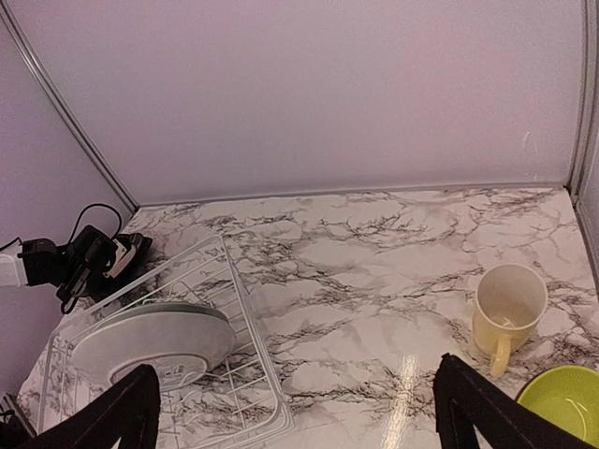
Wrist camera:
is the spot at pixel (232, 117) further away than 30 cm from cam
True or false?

true

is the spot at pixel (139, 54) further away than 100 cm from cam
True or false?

false

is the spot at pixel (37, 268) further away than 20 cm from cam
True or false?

true

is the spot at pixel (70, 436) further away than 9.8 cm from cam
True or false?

false

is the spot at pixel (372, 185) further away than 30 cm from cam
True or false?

true

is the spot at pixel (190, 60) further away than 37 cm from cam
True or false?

true

